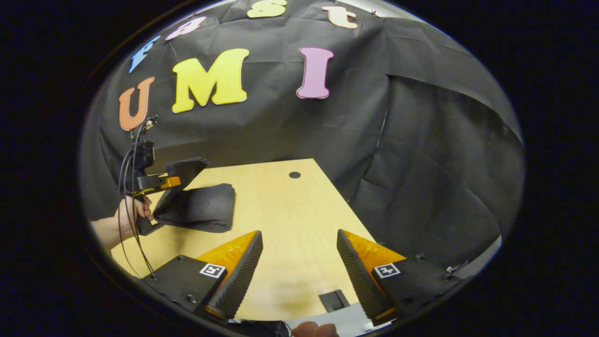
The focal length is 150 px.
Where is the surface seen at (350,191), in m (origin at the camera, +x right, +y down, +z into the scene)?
(0.377, 0.163, 1.082)

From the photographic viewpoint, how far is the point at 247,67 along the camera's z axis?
1.499ft

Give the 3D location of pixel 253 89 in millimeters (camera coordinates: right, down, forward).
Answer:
(-198, -396, 525)

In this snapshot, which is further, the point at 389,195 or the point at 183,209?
the point at 389,195

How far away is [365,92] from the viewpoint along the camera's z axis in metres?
0.65

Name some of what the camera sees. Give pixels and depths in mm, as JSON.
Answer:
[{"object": "dark folded jeans", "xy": [201, 206], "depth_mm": 404}, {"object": "pale wooden table", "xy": [300, 211], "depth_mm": 491}]

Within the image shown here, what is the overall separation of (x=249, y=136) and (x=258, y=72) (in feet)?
1.12

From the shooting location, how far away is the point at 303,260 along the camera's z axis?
1.077 ft

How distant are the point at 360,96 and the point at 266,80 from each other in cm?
48.1

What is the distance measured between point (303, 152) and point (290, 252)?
0.56 meters

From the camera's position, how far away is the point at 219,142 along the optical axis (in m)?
0.62

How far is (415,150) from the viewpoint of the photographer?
61.0cm

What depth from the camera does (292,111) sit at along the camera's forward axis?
0.63 meters

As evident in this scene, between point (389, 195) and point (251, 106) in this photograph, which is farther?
point (389, 195)

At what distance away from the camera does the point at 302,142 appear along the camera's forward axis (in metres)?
0.74

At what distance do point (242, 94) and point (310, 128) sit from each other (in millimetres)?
372

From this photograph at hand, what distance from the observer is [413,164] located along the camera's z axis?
64.7 centimetres

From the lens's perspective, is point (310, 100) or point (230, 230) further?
point (310, 100)
